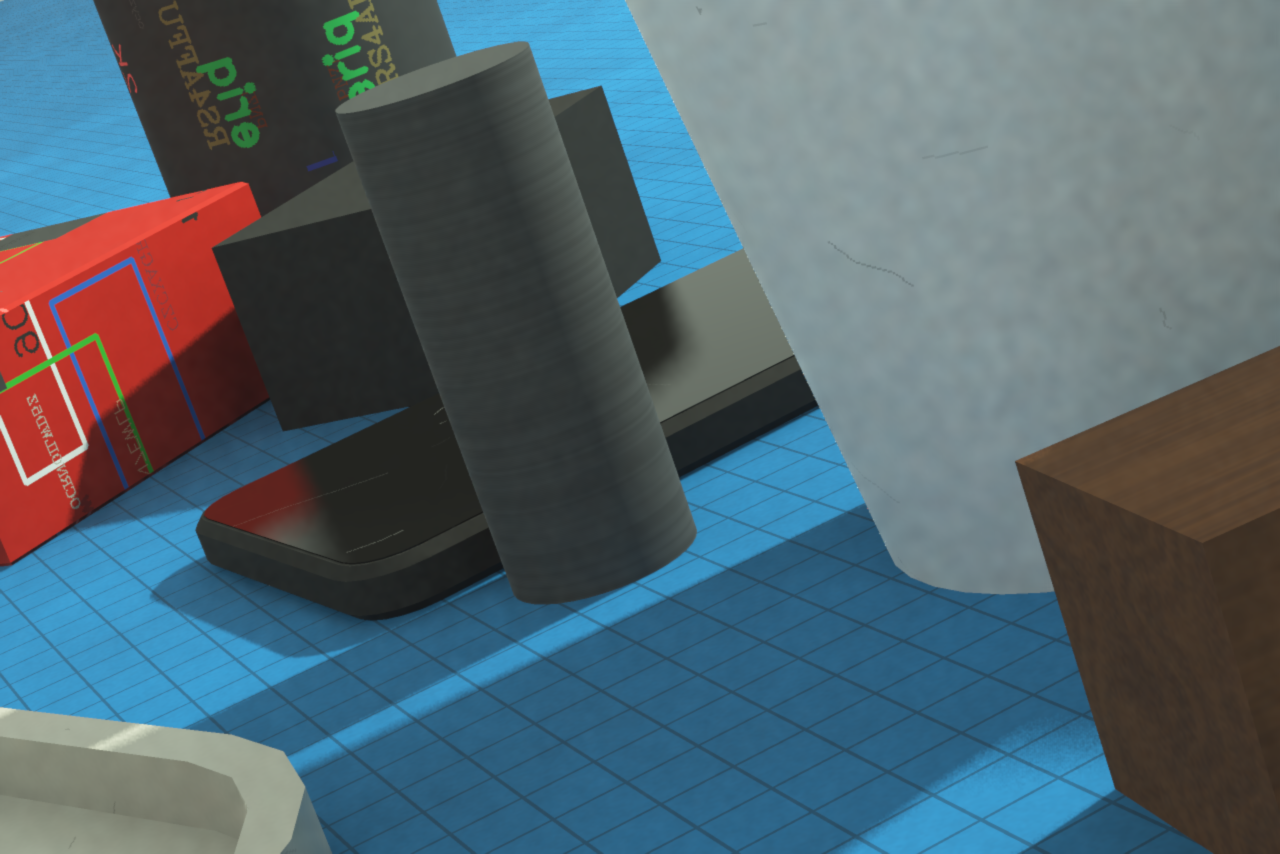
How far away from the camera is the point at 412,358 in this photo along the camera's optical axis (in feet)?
1.435

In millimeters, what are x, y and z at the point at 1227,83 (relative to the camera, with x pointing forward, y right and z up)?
(251, 57, 33)

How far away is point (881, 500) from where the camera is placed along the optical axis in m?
0.285

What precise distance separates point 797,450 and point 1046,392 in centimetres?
8.9

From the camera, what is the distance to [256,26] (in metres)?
0.526

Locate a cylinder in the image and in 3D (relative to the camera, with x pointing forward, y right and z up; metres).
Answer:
(520, 323), at (0.309, -0.014, 0.012)

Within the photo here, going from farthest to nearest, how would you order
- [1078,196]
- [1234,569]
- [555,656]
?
1. [555,656]
2. [1078,196]
3. [1234,569]

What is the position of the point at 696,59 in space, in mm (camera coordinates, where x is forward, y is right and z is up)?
(264, 6, 38)

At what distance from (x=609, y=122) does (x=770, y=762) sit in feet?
0.780

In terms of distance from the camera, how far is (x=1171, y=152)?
25.1cm

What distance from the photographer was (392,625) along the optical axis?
1.096ft

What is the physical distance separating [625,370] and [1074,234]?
0.079 metres

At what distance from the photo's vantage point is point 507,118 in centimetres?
30.5

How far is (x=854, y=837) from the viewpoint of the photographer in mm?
234

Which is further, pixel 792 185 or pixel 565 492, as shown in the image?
pixel 565 492

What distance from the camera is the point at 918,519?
28.0 centimetres

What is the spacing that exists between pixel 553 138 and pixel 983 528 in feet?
0.249

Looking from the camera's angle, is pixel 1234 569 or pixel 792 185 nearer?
pixel 1234 569
